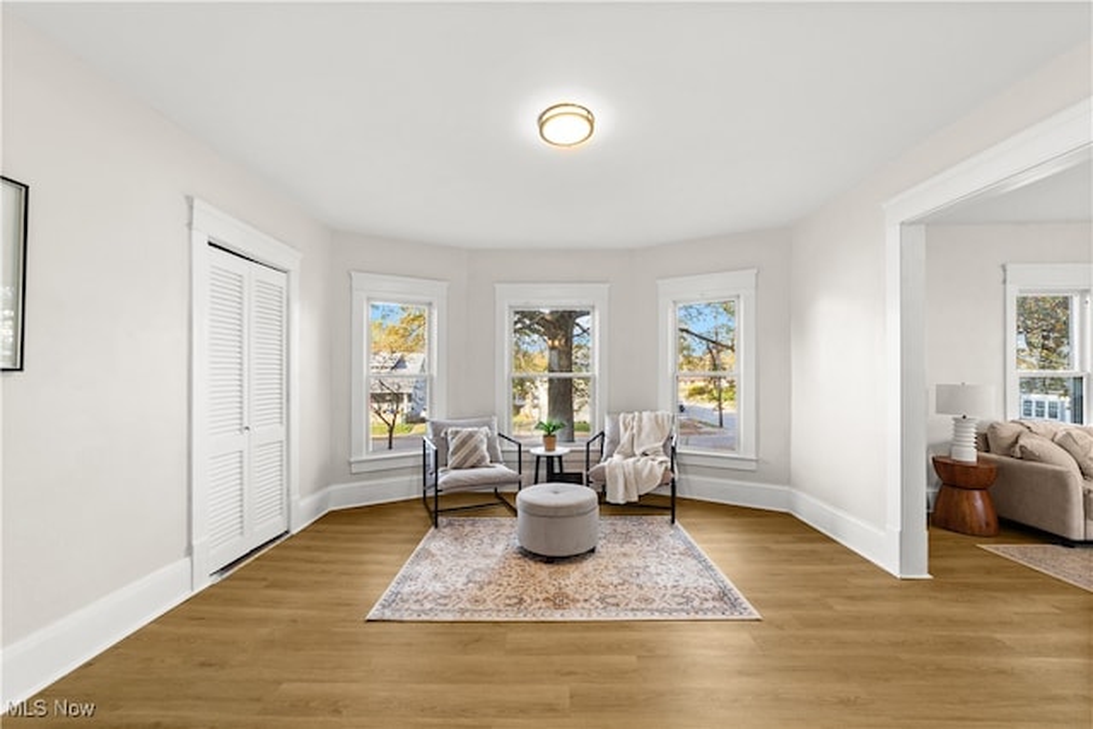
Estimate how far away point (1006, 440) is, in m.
4.109
